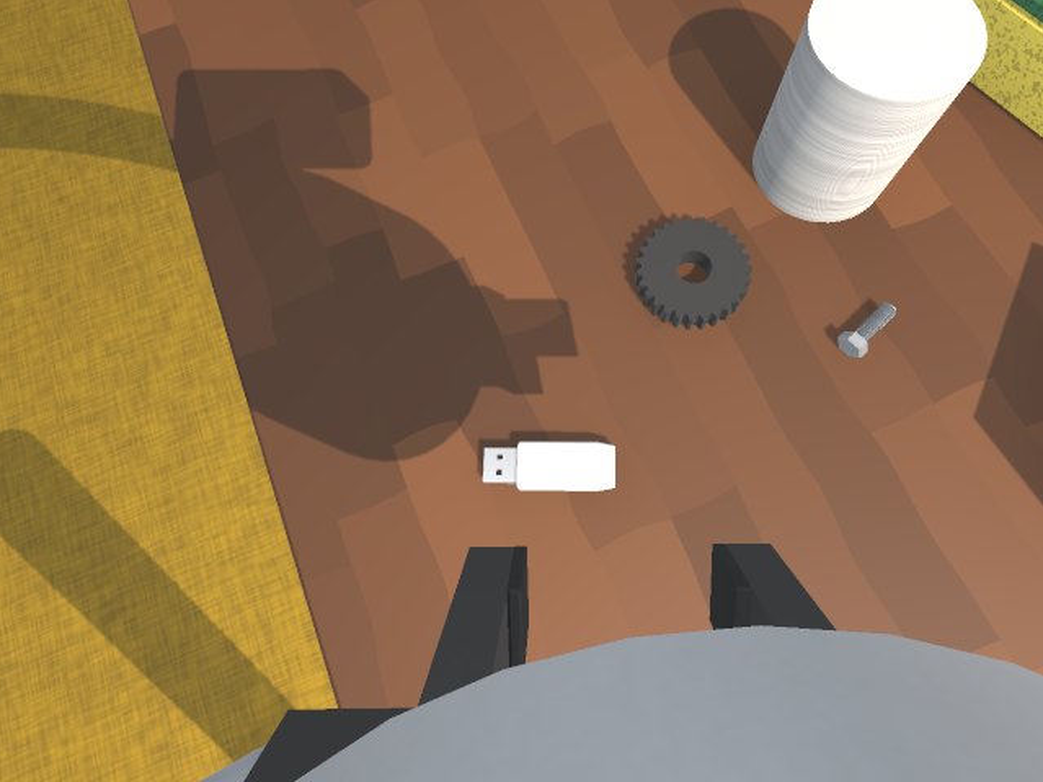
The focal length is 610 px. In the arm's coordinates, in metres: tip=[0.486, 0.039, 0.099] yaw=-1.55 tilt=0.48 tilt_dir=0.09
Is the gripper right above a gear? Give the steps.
Gear: pixel (701, 252)
Going straight down, the gripper lands at: (604, 575)
Offset right in the picture ≈ 0.038 m
Offset up in the picture ≈ 0.116 m
Picture right, in the arm's axes = (cos(yaw), sin(yaw)) = (cos(-1.55), sin(-1.55)) = (0.021, -1.000)
Picture up, in the arm's axes = (-sin(yaw), cos(yaw)) = (1.000, 0.021)
Move = offset right × picture right + offset up × picture up = 0.038 × (0.021, -1.000) + 0.116 × (1.000, 0.021) = (0.117, -0.036) m
Goal = tip + move = (0.486, 0.039) + (0.117, -0.036) = (0.603, 0.003) m
Length of the move = √(0.117² + (-0.036)²) = 0.122 m
Lined up (within 0.02 m)? 0.122 ≥ 0.02, so no
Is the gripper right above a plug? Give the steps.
Plug: pixel (552, 466)
Going straight down, the gripper lands at: (604, 575)
Offset right in the picture ≈ -0.017 m
Offset up in the picture ≈ 0.036 m
Picture right, in the arm's axes = (cos(yaw), sin(yaw)) = (cos(-1.55), sin(-1.55)) = (0.021, -1.000)
Picture up, in the arm's axes = (-sin(yaw), cos(yaw)) = (1.000, 0.021)
Move = offset right × picture right + offset up × picture up = -0.017 × (0.021, -1.000) + 0.036 × (1.000, 0.021) = (0.036, 0.018) m
Goal = tip + move = (0.486, 0.039) + (0.036, 0.018) = (0.522, 0.057) m
Length of the move = √(0.036² + 0.018²) = 0.040 m
Lined up (within 0.02 m)? 0.040 ≥ 0.02, so no
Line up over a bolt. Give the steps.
Bolt: pixel (865, 332)
Going straight down, the gripper lands at: (604, 575)
Offset right in the picture ≈ 0.096 m
Offset up in the picture ≈ 0.083 m
Picture right, in the arm's axes = (cos(yaw), sin(yaw)) = (cos(-1.55), sin(-1.55)) = (0.021, -1.000)
Picture up, in the arm's axes = (-sin(yaw), cos(yaw)) = (1.000, 0.021)
Move = offset right × picture right + offset up × picture up = 0.096 × (0.021, -1.000) + 0.083 × (1.000, 0.021) = (0.085, -0.094) m
Goal = tip + move = (0.486, 0.039) + (0.085, -0.094) = (0.571, -0.055) m
Length of the move = √(0.085² + (-0.094)²) = 0.127 m
Lined up before moving (within 0.02 m)? 0.127 ≥ 0.02, so no
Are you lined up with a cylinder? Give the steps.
Cylinder: pixel (862, 98)
Going straight down, the gripper lands at: (604, 575)
Offset right in the picture ≈ 0.078 m
Offset up in the picture ≈ 0.135 m
Picture right, in the arm's axes = (cos(yaw), sin(yaw)) = (cos(-1.55), sin(-1.55)) = (0.021, -1.000)
Picture up, in the arm's axes = (-sin(yaw), cos(yaw)) = (1.000, 0.021)
Move = offset right × picture right + offset up × picture up = 0.078 × (0.021, -1.000) + 0.135 × (1.000, 0.021) = (0.137, -0.075) m
Goal = tip + move = (0.486, 0.039) + (0.137, -0.075) = (0.623, -0.036) m
Length of the move = √(0.137² + (-0.075)²) = 0.156 m
Lined up (within 0.02 m)? 0.156 ≥ 0.02, so no
